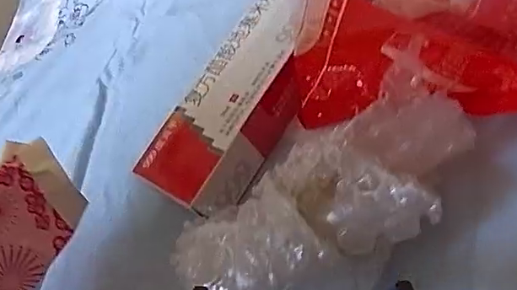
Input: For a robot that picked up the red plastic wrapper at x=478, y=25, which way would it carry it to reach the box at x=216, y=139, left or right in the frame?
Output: left
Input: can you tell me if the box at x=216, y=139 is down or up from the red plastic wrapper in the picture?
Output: down
